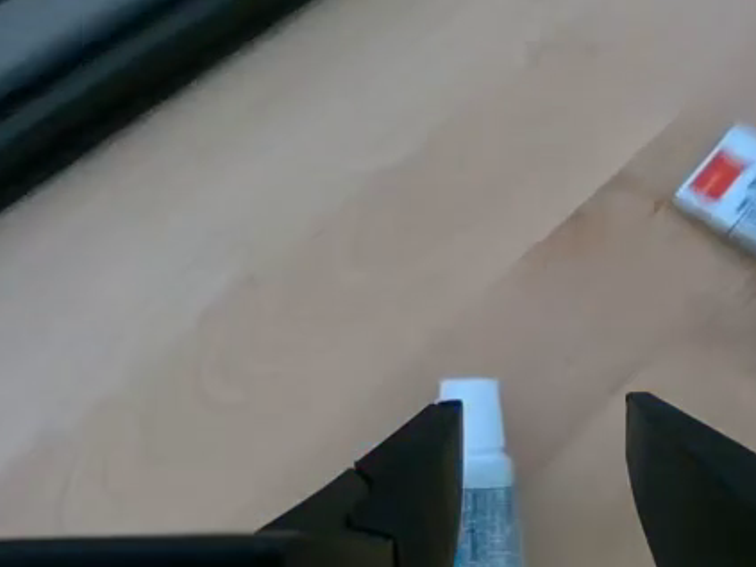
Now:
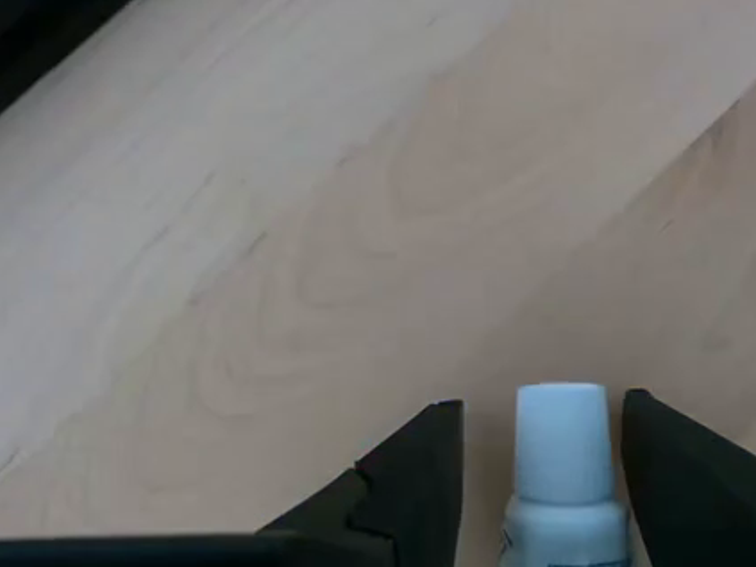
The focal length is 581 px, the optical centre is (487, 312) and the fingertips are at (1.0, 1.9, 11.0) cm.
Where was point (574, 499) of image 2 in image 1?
[478, 447]
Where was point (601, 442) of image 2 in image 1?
[497, 413]
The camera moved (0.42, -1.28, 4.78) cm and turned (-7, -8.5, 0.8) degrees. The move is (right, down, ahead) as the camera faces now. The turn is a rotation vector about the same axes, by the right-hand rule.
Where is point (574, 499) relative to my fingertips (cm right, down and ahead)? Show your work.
Match in image 1: (478, 447)
Lens distortion: small
With the camera's turn undone = (478, 447) rotated by (7, 8.5, -0.8) degrees = (565, 374)
Disparity in y = 374 - 499 = -125 px
Pixels from centre = 374 - 312 = 62 px
Depth = (focal length * move down - pixels from centre * move ahead) / disparity = (581 * (-1.28) - 62 * 4.78) / (-125) = (-743.68 - 296.36) / (-125) = -1040.04 / (-125) = 8.3 cm
Right of the camera = (x - centre x) * depth / focal length = (574 - 487) * 8.3 / 581 = 1.2 cm
Down from the camera = (y - centre y) * depth / focal length = (499 - 312) * 8.3 / 581 = 2.7 cm
From the fingertips = (right, down, depth) - fingertips = (1.2, 2.7, 8.3) - (1.0, 1.9, 11.0) = (0.2, 0.8, -2.7) cm
Between the fingers? maybe
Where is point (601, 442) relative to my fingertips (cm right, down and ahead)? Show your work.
Match in image 1: (497, 413)
Lens distortion: small
With the camera's turn undone = (497, 413) rotated by (7, 8.5, -0.8) degrees = (584, 341)
Disparity in y = 341 - 442 = -101 px
Pixels from centre = 341 - 312 = 29 px
Depth = (focal length * move down - pixels from centre * move ahead) / disparity = (581 * (-1.28) - 29 * 4.78) / (-101) = (-743.68 - 138.62) / (-101) = -882.3 / (-101) = 8.7 cm
Right of the camera = (x - centre x) * depth / focal length = (601 - 487) * 8.7 / 581 = 1.7 cm
Down from the camera = (y - centre y) * depth / focal length = (442 - 312) * 8.7 / 581 = 1.9 cm
From the fingertips = (right, down, depth) - fingertips = (1.7, 1.9, 8.7) - (1.0, 1.9, 11.0) = (0.7, 0.0, -2.3) cm
Between the fingers? yes
